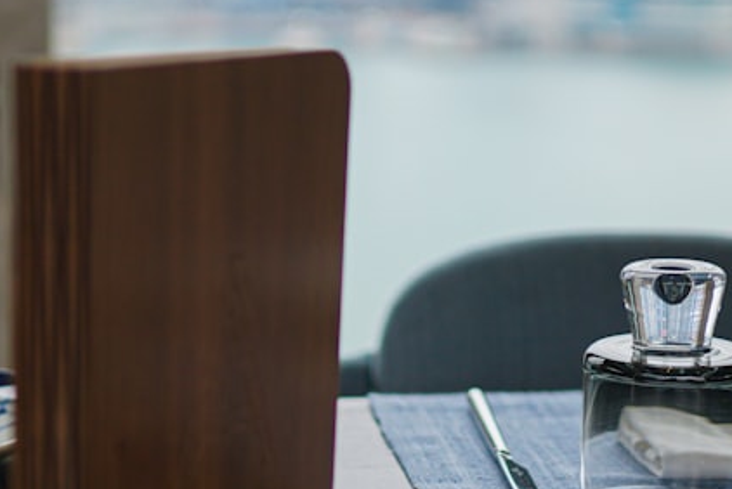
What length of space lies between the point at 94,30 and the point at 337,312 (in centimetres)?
259

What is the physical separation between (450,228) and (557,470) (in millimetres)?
2517

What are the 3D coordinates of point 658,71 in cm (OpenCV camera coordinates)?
(62, -37, 362)

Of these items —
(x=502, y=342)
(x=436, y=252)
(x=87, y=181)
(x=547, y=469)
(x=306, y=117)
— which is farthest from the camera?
(x=436, y=252)

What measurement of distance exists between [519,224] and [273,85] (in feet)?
9.58

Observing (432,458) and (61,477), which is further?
(432,458)

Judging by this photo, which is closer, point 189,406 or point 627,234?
point 189,406

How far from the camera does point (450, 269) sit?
1693mm

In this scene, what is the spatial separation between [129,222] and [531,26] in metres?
2.95

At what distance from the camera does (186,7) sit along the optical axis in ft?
11.5

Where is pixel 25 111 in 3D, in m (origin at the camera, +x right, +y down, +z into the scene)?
(-0.13, -0.05, 0.68)

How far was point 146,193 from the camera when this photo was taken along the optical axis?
0.73m

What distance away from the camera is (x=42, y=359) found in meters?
0.70

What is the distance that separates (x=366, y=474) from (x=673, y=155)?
104 inches

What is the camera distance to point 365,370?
1698 millimetres

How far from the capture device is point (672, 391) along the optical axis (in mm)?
986

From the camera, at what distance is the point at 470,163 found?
12.1 ft

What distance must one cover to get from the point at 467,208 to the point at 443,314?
2021 mm

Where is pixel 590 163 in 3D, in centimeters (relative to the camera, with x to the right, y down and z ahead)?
(49, -18, 375)

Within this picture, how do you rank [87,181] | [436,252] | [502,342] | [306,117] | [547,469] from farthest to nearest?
[436,252] > [502,342] > [547,469] > [306,117] > [87,181]

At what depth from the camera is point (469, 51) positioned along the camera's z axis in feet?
11.8

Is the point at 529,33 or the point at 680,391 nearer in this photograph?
the point at 680,391

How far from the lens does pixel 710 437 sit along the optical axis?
1.00 metres
